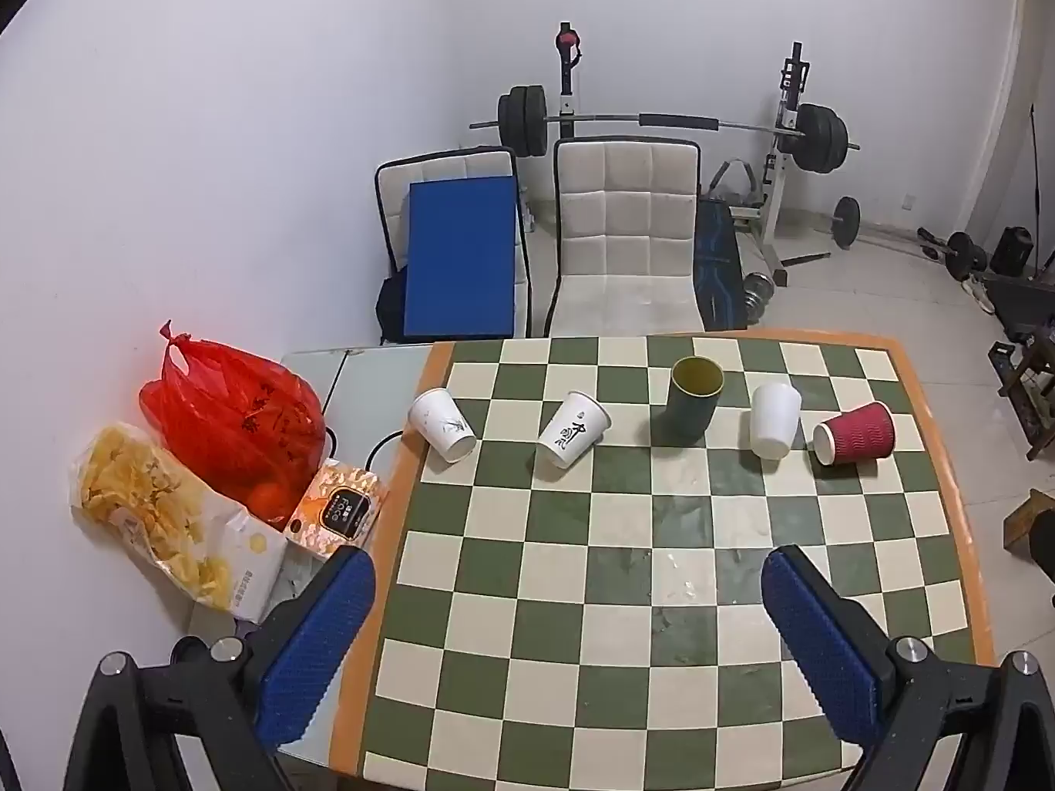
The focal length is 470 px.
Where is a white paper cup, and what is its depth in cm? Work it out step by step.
Position in the image: (436, 417)
Opposite edges: (419, 395), (467, 454)
Size in the image = sqrt((467 - 419)^2 + (454 - 395)^2) = 76 px
Real size ≈ 10.5 cm
Depth = focal length * real size / size in the image = 470 * 10.5 / 76 = 64.9 cm
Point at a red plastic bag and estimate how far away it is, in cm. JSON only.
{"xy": [235, 417], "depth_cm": 50.2}
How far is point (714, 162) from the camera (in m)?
2.110
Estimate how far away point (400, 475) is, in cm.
63.3
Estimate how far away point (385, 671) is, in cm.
46.5
